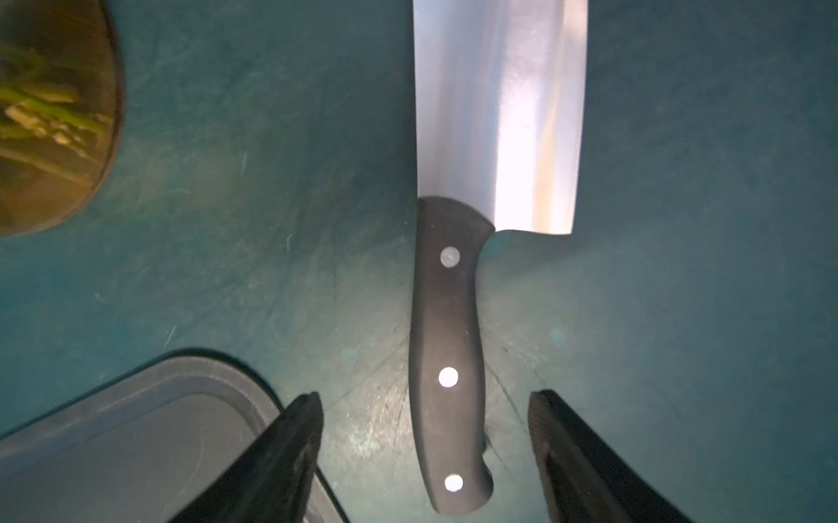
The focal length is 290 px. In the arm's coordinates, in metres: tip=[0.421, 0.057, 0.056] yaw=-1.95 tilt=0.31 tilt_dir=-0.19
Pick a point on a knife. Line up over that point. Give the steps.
Knife: at (446, 344)
Where the gripper would land: (433, 376)
Offset right in the image ≈ 0.005 m
Offset up in the image ≈ 0.013 m
Image right, in the arm's axes = (cos(yaw), sin(yaw)) = (cos(-1.95), sin(-1.95)) = (-0.370, -0.929)
Image up, in the arm's axes = (-sin(yaw), cos(yaw)) = (0.929, -0.370)
Move = offset right × image right + offset up × image up = 0.005 × (-0.370, -0.929) + 0.013 × (0.929, -0.370) = (0.010, -0.009) m
New position = tip + move = (0.421, 0.057) + (0.010, -0.009) = (0.431, 0.048) m
Length of the move = √(0.010² + (-0.009)²) = 0.013 m
Lined up before the move (within 0.02 m)? 0.013 < 0.02, so yes
